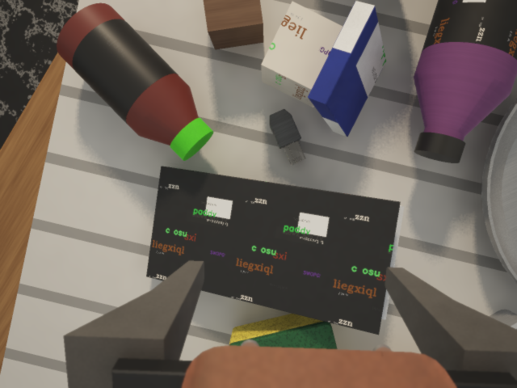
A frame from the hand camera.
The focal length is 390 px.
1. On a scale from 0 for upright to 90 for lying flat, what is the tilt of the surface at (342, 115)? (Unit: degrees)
24°
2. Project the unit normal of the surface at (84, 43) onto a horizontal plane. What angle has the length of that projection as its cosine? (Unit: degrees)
80°
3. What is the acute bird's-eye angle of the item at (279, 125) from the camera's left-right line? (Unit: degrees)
66°
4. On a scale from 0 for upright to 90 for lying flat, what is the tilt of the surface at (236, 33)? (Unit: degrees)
0°
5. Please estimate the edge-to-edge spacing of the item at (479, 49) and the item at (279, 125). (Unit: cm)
7.6 cm
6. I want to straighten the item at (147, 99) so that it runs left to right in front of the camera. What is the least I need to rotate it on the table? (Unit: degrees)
46°
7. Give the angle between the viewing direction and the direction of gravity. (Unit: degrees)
3°
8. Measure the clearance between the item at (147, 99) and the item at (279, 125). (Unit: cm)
4.2 cm
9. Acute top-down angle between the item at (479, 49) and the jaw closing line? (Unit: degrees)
75°
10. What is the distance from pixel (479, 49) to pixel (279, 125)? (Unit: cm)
13.5 cm
